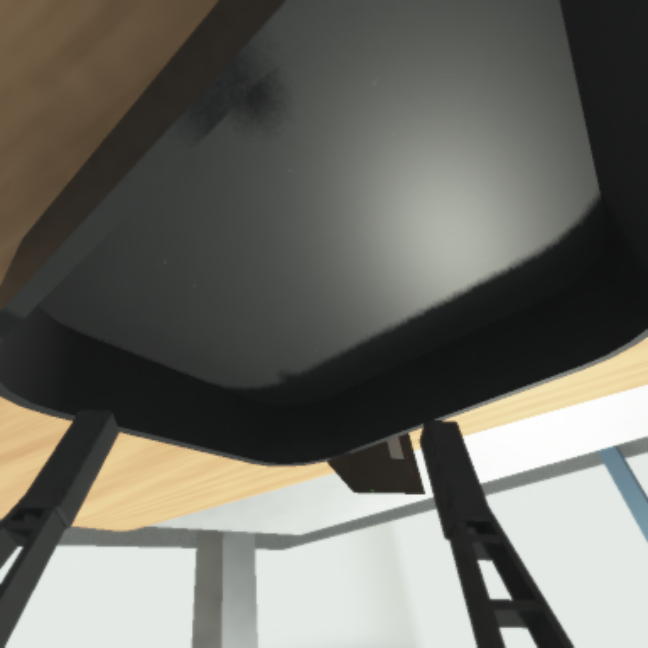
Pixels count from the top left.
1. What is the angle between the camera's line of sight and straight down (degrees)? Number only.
54
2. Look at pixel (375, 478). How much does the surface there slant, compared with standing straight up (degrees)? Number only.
0
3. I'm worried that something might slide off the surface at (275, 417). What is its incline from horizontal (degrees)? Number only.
90
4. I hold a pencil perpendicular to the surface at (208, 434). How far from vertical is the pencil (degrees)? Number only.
90
